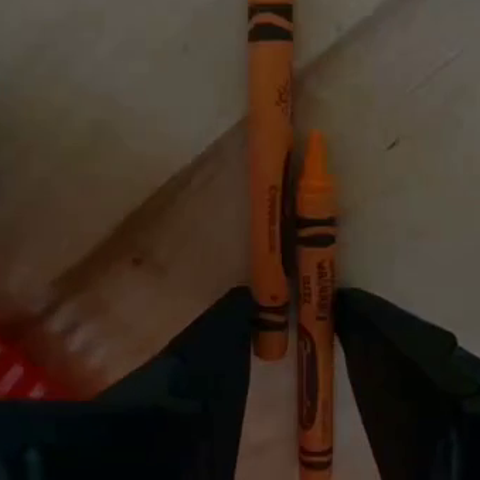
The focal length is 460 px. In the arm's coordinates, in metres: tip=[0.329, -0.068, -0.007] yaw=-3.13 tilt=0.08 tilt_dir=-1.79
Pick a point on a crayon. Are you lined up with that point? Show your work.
Crayon: at (269, 13)
Where the gripper would land: (305, 309)
Error right in the image ≈ -0.009 m
Error up in the image ≈ 0.063 m
Image right, in the arm's axes = (cos(yaw), sin(yaw)) = (cos(-3.13), sin(-3.13)) = (-1.000, -0.012)
Image up, in the arm's axes = (-sin(yaw), cos(yaw)) = (0.012, -1.000)
Move = error right × image right + error up × image up = -0.009 × (-1.000, -0.012) + 0.063 × (0.012, -1.000) = (0.010, -0.063) m
New position = tip + move = (0.329, -0.068) + (0.010, -0.063) = (0.339, -0.131) m
Distance to move = √(0.010² + (-0.063)²) = 0.064 m
Lined up (within 0.02 m)? 0.064 ≥ 0.02, so no
